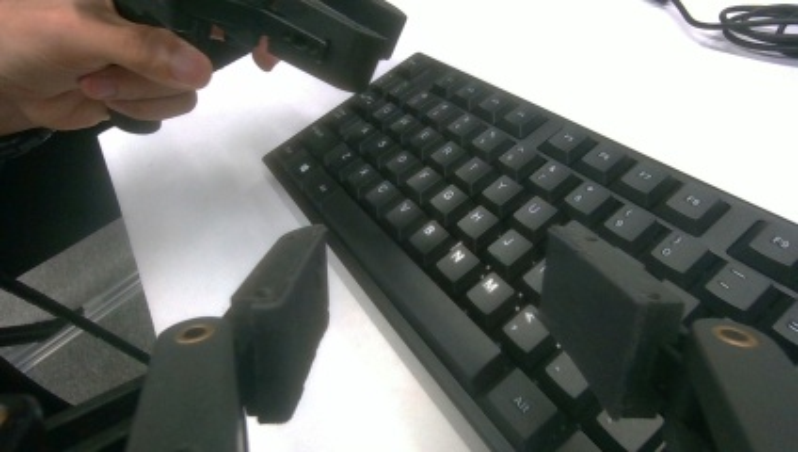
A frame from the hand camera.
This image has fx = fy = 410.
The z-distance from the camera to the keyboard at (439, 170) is 20.2 cm.
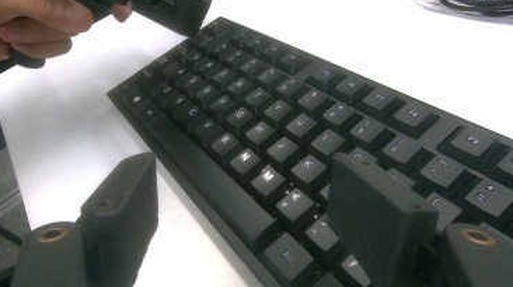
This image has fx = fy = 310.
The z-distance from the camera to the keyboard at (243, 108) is 19.4 cm.
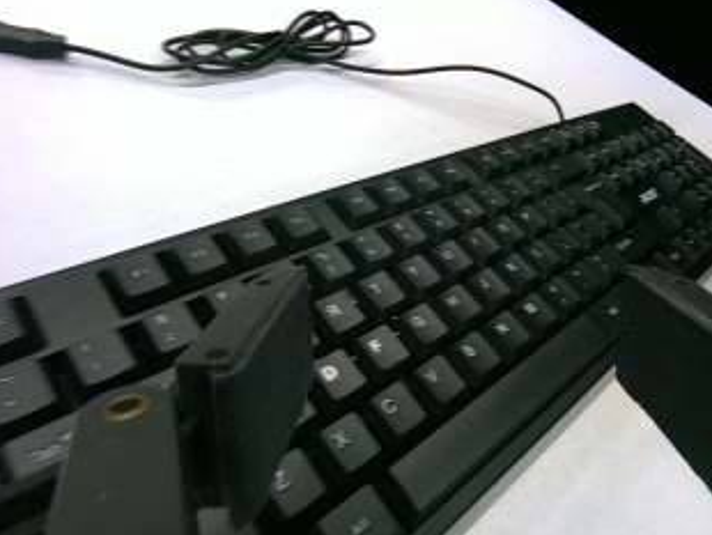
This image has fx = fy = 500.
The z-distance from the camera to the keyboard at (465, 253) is 20.9 cm.
